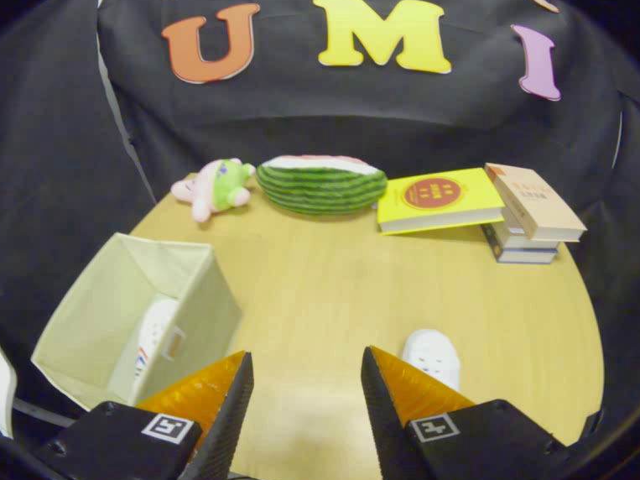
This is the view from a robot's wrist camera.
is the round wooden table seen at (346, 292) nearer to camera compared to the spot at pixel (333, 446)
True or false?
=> false
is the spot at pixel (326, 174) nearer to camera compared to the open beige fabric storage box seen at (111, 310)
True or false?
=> false
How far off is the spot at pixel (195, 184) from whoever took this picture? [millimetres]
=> 629 millimetres
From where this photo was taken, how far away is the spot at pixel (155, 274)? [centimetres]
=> 39.3 centimetres
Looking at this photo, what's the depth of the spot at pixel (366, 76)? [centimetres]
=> 57.4 centimetres
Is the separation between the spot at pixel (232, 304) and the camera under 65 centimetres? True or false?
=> true
